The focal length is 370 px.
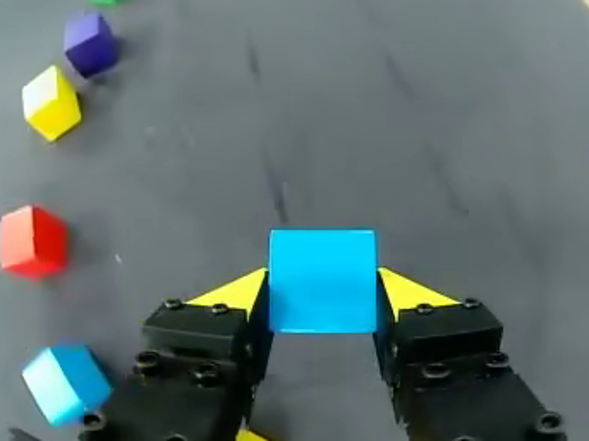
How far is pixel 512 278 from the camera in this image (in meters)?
0.16

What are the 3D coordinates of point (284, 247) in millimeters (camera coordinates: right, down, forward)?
(-3, 8, 109)

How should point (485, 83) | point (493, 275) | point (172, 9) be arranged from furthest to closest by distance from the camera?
point (172, 9)
point (485, 83)
point (493, 275)

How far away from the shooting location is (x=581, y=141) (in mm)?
169

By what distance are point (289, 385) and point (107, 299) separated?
0.332 feet

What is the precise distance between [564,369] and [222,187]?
0.20m

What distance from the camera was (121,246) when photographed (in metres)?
0.18

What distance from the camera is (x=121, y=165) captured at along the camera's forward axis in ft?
0.64

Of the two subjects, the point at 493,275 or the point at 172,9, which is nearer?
the point at 493,275

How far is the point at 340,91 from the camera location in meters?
0.19

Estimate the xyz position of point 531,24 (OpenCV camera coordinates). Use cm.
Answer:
(17.5, -13.7, 19.6)

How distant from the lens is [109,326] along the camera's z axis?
0.554ft

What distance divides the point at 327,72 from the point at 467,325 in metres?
0.17

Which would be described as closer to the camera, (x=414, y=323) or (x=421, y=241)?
(x=414, y=323)

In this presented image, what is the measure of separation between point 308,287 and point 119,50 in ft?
0.73

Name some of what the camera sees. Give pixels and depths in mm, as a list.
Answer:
- blue cube (321, 266): 105 mm

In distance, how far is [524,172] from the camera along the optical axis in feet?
0.56

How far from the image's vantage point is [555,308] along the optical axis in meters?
0.15
